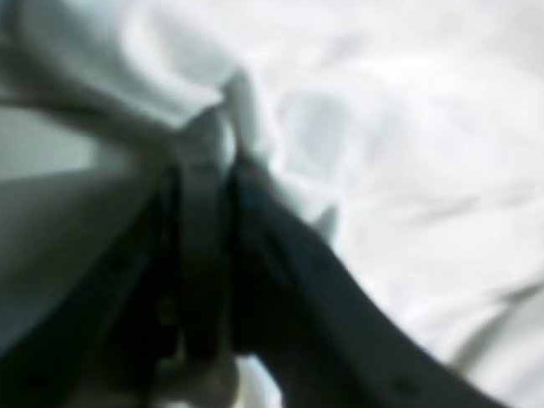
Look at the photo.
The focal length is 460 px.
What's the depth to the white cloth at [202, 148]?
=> It's about 112 mm away.
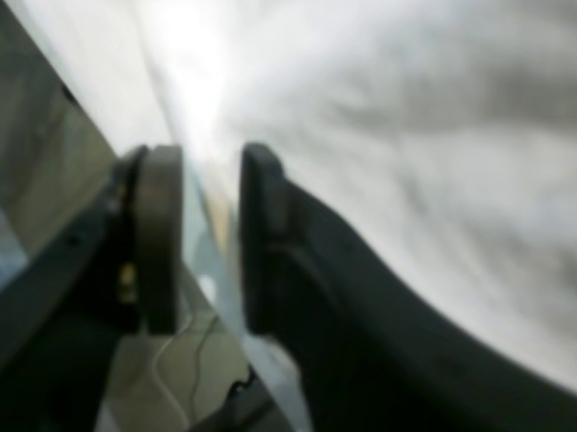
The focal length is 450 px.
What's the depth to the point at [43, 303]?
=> It's about 61 mm away.
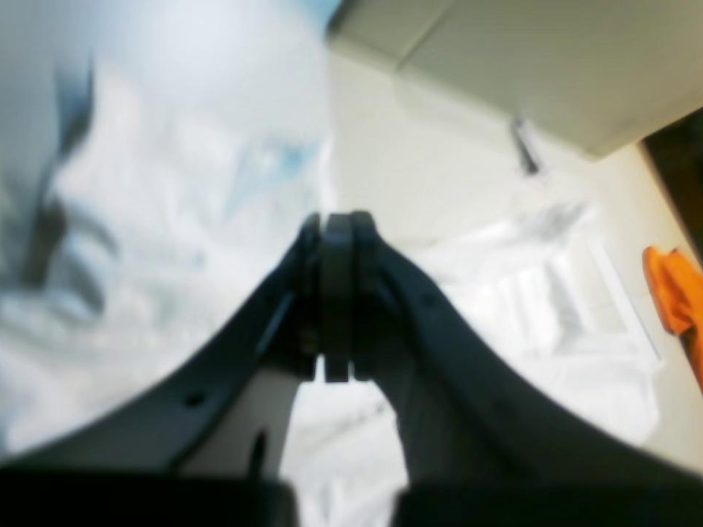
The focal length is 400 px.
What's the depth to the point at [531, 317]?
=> It's about 453 mm away.
